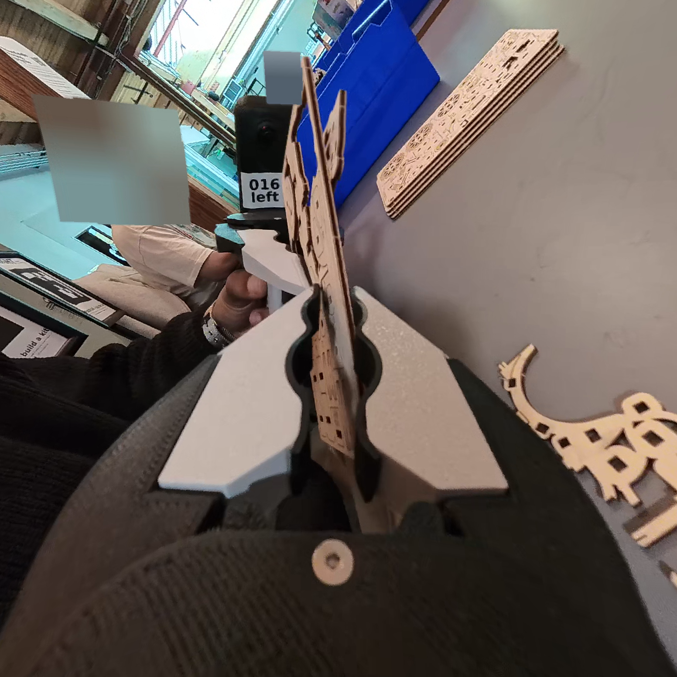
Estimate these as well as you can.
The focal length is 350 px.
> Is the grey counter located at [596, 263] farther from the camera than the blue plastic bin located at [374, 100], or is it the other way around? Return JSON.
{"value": "blue plastic bin"}
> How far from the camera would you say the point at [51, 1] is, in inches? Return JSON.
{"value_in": 132.7}
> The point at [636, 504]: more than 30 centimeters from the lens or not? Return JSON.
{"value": false}
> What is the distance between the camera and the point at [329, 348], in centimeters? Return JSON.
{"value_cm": 14.9}
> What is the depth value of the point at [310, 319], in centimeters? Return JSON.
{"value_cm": 11.6}
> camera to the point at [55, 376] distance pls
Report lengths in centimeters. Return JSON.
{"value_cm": 35.2}
